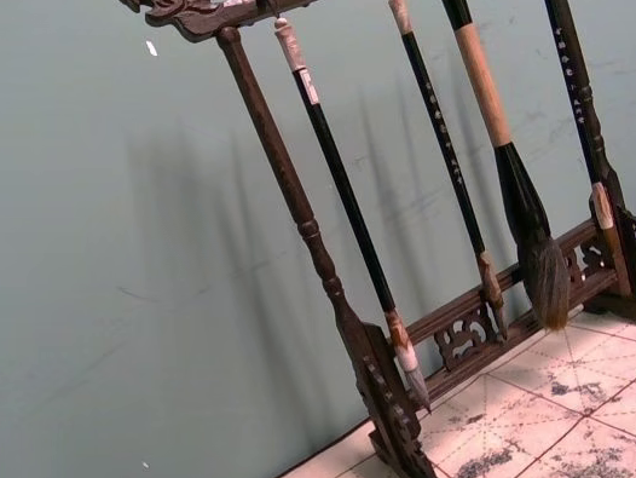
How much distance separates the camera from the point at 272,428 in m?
0.382

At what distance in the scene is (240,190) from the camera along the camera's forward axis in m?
0.366

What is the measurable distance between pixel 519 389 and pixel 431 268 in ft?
0.439

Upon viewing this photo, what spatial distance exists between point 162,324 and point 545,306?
0.267 m

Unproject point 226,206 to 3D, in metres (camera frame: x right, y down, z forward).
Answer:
(-0.070, -0.025, 0.363)

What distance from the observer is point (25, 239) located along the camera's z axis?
31.5cm

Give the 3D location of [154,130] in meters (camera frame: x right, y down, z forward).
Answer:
(-0.118, -0.078, 0.342)

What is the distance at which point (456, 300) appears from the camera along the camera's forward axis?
312 mm

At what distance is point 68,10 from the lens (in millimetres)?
319

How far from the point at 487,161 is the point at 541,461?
0.268 m

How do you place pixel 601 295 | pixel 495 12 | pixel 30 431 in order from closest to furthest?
pixel 30 431 < pixel 601 295 < pixel 495 12

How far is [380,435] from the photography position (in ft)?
1.001

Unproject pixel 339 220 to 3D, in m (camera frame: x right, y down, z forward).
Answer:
(0.017, -0.015, 0.397)

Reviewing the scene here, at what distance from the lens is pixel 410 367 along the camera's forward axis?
0.944 ft

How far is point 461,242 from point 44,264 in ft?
1.111

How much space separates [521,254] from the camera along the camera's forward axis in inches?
12.45

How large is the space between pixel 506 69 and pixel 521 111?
4.2 centimetres

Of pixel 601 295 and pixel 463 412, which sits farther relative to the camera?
pixel 601 295

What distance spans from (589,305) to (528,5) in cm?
28.4

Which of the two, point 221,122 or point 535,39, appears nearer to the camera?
point 221,122

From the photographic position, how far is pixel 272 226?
0.376 m

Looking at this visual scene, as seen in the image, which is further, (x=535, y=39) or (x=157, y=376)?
(x=535, y=39)

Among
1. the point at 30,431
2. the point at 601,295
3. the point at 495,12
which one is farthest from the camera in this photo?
the point at 495,12
